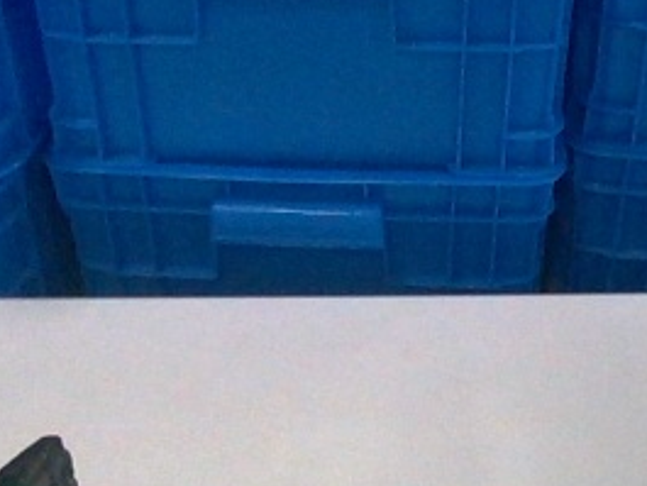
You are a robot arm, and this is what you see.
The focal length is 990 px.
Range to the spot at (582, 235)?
roughly 64.4 centimetres
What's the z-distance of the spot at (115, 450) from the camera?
roughly 47.8 centimetres
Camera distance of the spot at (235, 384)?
roughly 51.4 centimetres
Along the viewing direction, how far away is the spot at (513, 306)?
roughly 55.8 centimetres
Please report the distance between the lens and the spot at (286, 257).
roughly 62.3 centimetres
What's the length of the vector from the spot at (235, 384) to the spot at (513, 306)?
roughly 16.3 centimetres
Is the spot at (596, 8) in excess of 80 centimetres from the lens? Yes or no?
no
